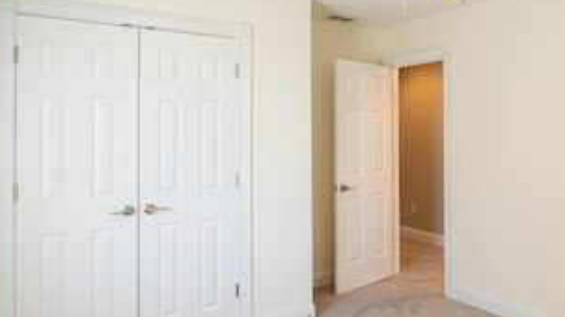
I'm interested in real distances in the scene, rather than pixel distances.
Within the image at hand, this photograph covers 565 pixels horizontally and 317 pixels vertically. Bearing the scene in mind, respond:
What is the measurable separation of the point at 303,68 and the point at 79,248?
1.82 metres

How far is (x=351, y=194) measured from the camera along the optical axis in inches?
172

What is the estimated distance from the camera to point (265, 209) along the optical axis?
363 centimetres

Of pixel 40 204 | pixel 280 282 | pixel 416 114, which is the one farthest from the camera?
pixel 416 114

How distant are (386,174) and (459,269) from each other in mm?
1100

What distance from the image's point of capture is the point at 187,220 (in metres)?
3.43

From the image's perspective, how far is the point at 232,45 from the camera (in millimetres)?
3433

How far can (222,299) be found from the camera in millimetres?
3565

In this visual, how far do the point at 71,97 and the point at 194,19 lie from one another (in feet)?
2.85

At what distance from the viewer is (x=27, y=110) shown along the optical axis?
9.79 ft

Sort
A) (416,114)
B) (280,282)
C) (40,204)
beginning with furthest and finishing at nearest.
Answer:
(416,114) > (280,282) > (40,204)

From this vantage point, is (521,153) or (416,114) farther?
(416,114)

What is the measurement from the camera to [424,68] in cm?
595

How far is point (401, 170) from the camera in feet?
20.9

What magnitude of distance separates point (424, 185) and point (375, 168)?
1.81 m

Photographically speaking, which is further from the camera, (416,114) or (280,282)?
(416,114)

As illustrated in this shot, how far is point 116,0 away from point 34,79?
64cm

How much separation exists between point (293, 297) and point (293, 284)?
9 cm

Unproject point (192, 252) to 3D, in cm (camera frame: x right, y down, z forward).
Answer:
(-55, 60, 347)

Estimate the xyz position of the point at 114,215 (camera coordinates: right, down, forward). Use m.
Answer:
(-0.97, 0.32, 3.23)

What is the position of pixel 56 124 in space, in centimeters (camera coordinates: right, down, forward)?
(-125, -22, 305)

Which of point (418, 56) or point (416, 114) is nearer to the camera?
point (418, 56)

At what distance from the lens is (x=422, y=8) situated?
385cm
